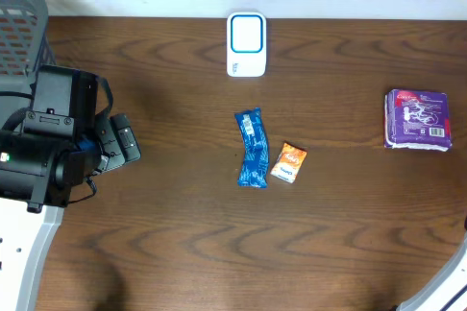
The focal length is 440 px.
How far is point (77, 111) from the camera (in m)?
0.467
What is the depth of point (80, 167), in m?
0.446
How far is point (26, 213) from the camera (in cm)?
38.7
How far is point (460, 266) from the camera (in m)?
0.595
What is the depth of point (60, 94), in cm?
44.4
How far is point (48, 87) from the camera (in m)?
0.444
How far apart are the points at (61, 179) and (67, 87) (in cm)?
10.0
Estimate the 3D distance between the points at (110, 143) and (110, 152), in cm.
1.1
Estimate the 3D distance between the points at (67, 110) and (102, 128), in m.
0.127
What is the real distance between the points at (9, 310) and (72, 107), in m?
0.205
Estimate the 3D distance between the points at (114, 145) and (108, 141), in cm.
1.0
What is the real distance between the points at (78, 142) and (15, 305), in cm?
18.0
